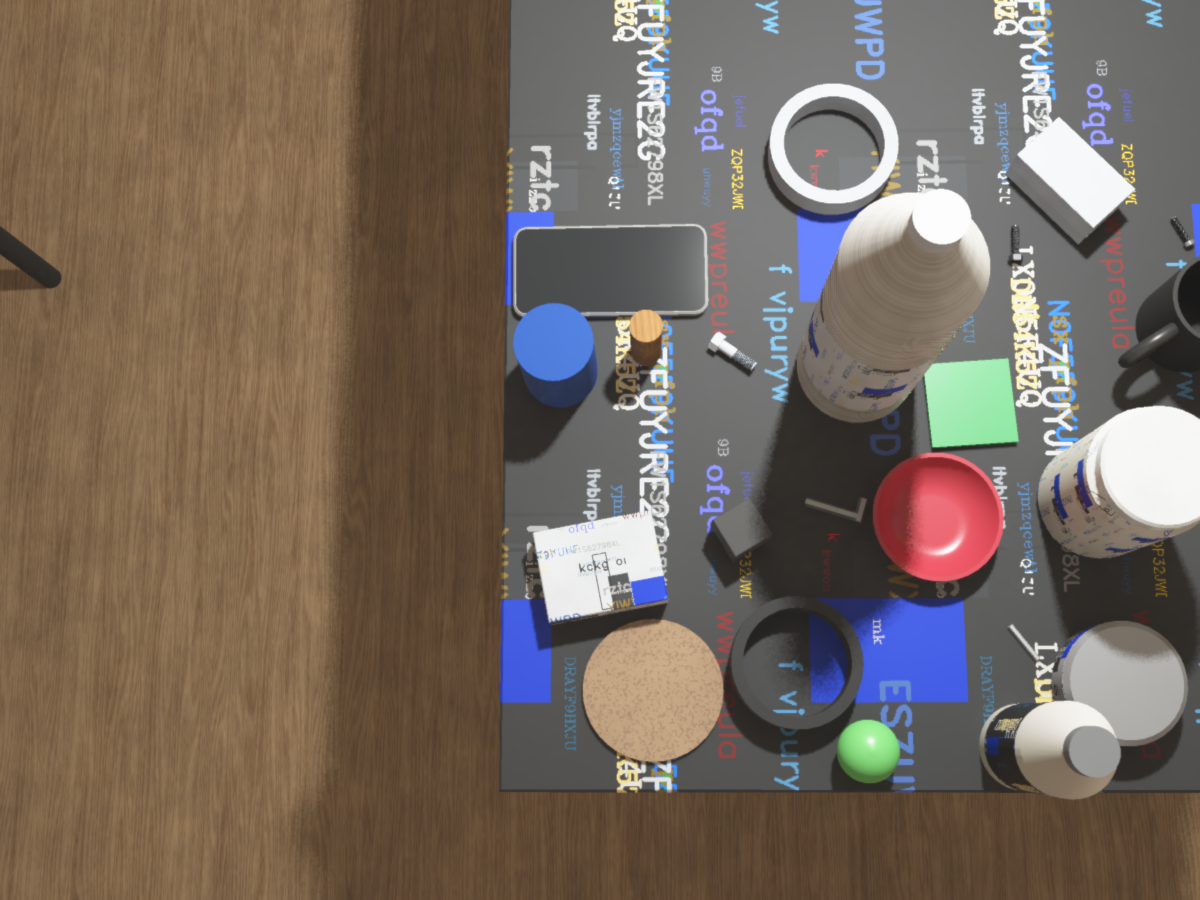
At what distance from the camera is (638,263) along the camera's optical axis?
1.056 meters

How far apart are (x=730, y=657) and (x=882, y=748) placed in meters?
0.122

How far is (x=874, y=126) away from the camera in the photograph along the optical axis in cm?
106.8

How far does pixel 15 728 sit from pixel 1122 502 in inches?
55.05

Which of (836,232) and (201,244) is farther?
(201,244)

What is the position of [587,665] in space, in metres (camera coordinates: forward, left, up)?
(1.004, 0.009, -0.154)

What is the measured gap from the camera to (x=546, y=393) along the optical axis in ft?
3.302

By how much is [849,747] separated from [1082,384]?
0.323m

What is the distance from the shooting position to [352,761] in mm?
1720

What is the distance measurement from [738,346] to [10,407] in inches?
45.79

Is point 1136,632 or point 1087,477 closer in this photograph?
point 1087,477

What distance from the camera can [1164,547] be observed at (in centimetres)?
101.0

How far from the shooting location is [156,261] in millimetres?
1853

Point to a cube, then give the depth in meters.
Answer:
(741,529), 0.992 meters

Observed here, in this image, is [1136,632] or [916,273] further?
[1136,632]

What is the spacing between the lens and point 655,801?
1699mm

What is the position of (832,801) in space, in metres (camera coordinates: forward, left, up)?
(1.692, -0.281, -0.424)

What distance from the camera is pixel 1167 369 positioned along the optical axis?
1.035 metres
